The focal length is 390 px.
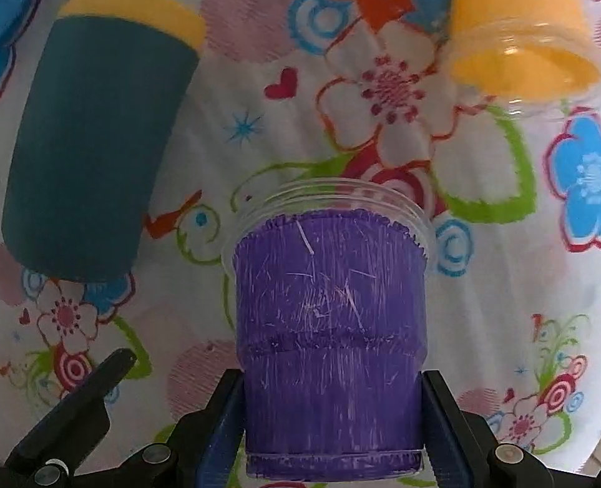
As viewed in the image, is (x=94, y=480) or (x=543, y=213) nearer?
(x=94, y=480)

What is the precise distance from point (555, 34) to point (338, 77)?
0.095m

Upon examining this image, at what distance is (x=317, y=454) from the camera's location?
83 millimetres

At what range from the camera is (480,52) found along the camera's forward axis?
0.416 feet

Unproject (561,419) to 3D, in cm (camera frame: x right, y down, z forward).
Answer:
(17.3, 11.4, 19.2)

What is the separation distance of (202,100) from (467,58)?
0.382ft

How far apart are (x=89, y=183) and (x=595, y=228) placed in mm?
250

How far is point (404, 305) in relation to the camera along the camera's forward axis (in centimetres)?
10.0

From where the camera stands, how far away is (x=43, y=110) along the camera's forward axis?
11.0 centimetres

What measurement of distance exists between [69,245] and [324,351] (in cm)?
9.8

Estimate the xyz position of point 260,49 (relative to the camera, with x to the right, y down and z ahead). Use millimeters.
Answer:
(-19, -88, 158)

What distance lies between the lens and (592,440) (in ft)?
0.651

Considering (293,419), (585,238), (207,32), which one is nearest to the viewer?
(293,419)

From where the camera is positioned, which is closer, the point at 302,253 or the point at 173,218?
the point at 302,253

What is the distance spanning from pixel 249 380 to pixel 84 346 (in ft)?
0.407

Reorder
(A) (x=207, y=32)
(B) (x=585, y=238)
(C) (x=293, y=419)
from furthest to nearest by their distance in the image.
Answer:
1. (B) (x=585, y=238)
2. (A) (x=207, y=32)
3. (C) (x=293, y=419)

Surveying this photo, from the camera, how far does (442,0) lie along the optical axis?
0.157 m

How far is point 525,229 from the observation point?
0.174m

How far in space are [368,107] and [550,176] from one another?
104mm

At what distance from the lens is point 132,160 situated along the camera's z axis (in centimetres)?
12.5

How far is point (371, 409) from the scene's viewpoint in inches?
3.44

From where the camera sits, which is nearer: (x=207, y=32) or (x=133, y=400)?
(x=207, y=32)

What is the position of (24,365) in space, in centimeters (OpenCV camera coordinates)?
(-16.4, 6.5, 17.4)
